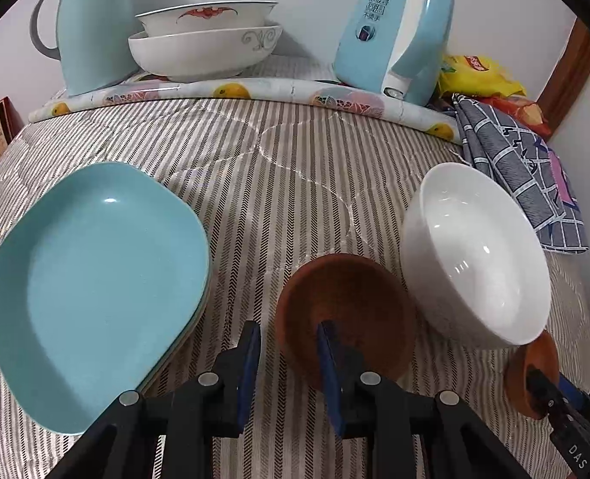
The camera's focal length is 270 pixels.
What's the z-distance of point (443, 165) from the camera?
Around 14.4 centimetres.
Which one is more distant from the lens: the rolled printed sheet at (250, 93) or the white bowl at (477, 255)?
The rolled printed sheet is further away.
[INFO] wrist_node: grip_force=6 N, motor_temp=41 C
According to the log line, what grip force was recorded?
The recorded grip force was 6 N.
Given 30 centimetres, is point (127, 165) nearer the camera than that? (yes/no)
yes
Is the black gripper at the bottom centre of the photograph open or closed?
It is open.
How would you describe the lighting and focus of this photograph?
The scene is evenly and brightly lit, and the main objects appear in reasonably clear focus.
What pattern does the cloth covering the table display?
Narrow stripes.
